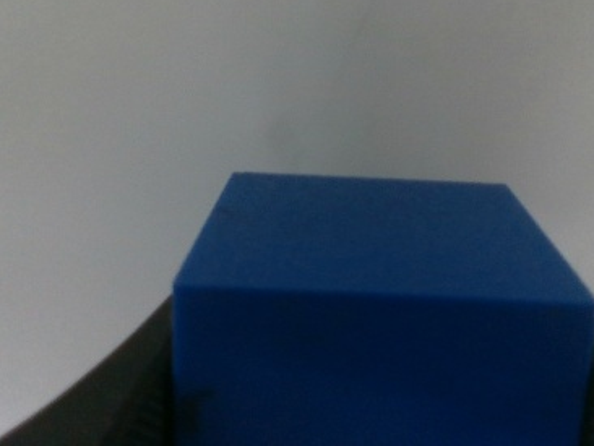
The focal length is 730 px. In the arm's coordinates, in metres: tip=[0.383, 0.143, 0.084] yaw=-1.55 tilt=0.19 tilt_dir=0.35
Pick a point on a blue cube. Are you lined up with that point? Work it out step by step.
Blue cube: at (383, 302)
Going straight down, the gripper lands at: (365, 348)
Offset right in the image ≈ 0.002 m
Offset up in the image ≈ 0.015 m
Image right, in the arm's axes = (cos(yaw), sin(yaw)) = (cos(-1.55), sin(-1.55)) = (0.021, -1.000)
Image up, in the arm's axes = (-sin(yaw), cos(yaw)) = (1.000, 0.021)
Move = offset right * image right + offset up * image up = 0.002 * (0.021, -1.000) + 0.015 * (1.000, 0.021) = (0.015, -0.002) m
Target = tip + move = (0.383, 0.143) + (0.015, -0.002) = (0.398, 0.141) m
Length of the move = sqrt(0.015^2 + (-0.002)^2) = 0.015 m
Lined up (within 0.02 m)? 0.015 < 0.02, so yes
